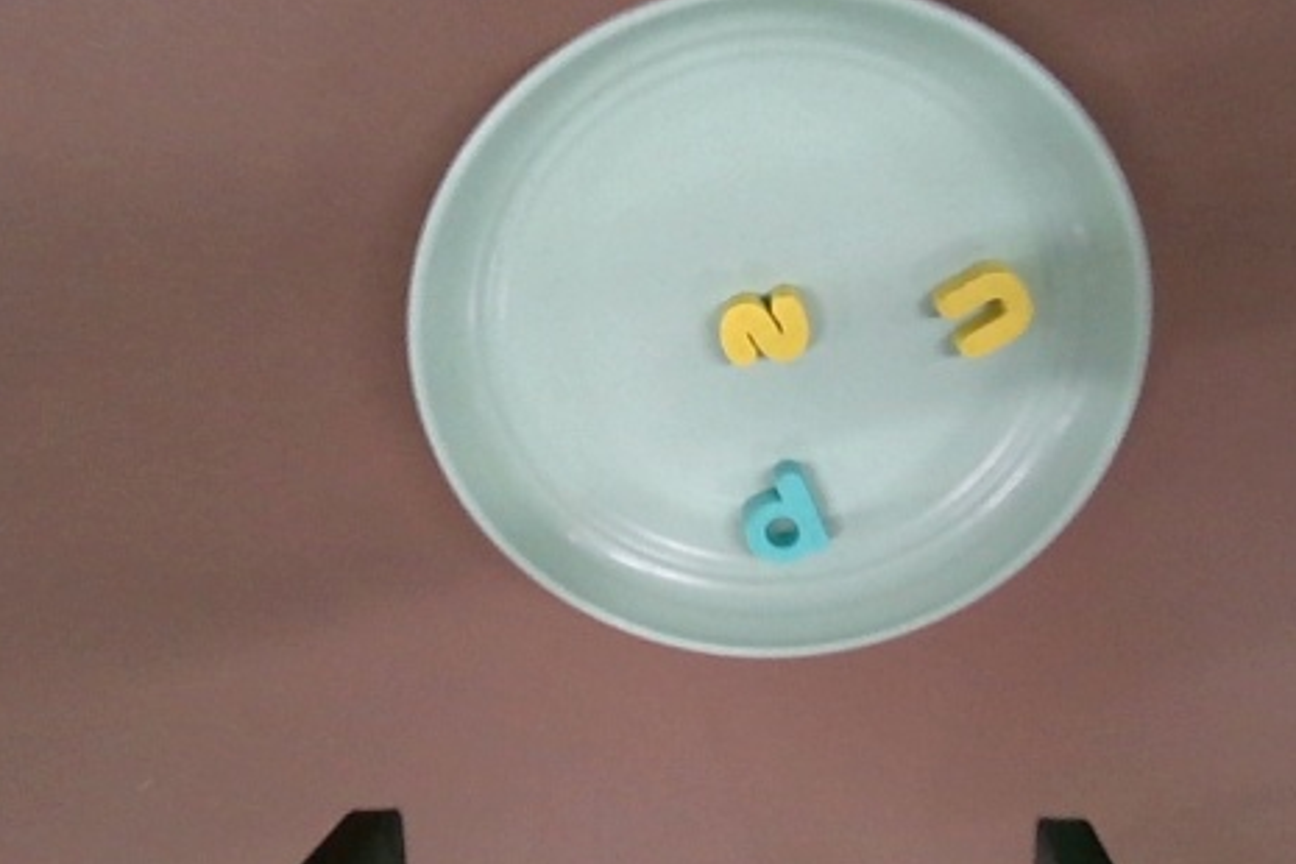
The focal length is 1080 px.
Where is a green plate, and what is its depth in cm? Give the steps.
Location: (572, 143)
Opposite edges: (408, 317), (1149, 317)
Apparent span = 1149 - 408 = 741 px
True span ≈ 19.5 cm
Depth = focal length * true span / apparent span = 1080 * 19.5 / 741 = 28.4 cm
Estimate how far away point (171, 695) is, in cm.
36.6
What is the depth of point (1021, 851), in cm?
43.5
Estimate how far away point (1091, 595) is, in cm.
37.1
